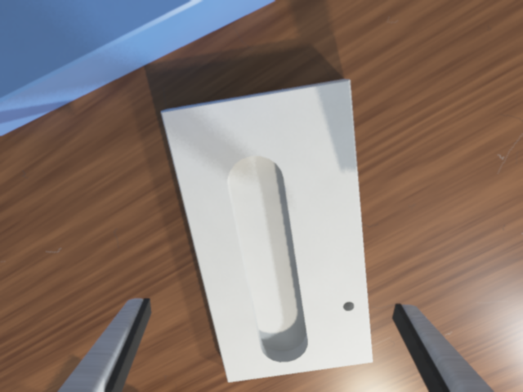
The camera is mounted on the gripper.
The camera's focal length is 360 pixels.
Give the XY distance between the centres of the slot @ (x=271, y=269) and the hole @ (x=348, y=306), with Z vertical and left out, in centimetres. 4.0
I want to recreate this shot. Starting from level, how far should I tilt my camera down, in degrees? 71
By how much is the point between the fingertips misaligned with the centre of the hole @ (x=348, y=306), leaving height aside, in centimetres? 4.0
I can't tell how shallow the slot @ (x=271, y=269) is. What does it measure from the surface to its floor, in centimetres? 0.7
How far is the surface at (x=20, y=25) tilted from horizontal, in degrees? 0
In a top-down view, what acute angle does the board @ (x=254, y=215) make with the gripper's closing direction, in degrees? 78
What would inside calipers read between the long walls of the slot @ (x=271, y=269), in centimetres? 2.3
